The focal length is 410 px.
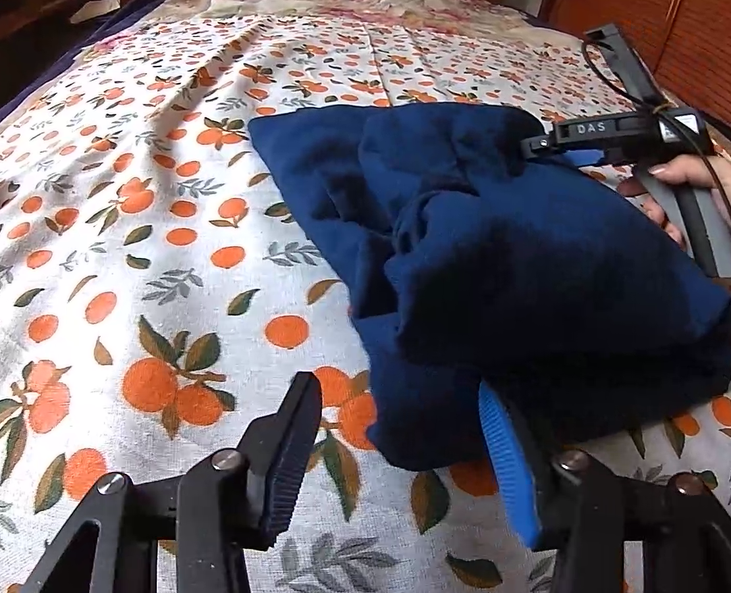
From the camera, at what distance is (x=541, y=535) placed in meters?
0.060

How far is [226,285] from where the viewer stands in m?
0.202

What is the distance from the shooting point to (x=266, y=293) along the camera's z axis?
20.0 cm

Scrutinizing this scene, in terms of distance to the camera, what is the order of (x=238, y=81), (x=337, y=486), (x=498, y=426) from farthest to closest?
(x=238, y=81)
(x=337, y=486)
(x=498, y=426)

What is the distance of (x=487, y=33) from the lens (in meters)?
0.875

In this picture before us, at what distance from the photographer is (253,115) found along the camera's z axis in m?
0.350

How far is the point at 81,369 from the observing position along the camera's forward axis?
0.147m

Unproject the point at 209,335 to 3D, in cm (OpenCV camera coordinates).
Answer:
(-7.1, 1.8, 17.5)

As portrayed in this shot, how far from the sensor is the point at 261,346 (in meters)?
0.175

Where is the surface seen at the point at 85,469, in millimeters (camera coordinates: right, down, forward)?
(-104, 63, 113)

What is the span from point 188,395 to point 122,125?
32.4 centimetres

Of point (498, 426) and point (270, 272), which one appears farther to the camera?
point (270, 272)

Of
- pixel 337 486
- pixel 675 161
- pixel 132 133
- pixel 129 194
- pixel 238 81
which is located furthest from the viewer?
pixel 238 81

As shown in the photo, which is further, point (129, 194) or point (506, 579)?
point (129, 194)

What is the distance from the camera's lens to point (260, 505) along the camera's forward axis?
0.066 metres

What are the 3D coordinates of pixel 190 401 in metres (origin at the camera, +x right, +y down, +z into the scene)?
(-0.069, 0.041, 0.145)

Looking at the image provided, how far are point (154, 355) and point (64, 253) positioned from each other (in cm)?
11.7

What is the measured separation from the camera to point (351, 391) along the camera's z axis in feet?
0.525

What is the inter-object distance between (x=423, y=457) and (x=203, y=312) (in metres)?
0.121

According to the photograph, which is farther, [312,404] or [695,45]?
[695,45]

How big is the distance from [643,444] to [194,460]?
0.192m

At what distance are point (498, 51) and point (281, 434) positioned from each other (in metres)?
0.889

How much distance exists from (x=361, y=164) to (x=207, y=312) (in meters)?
0.121
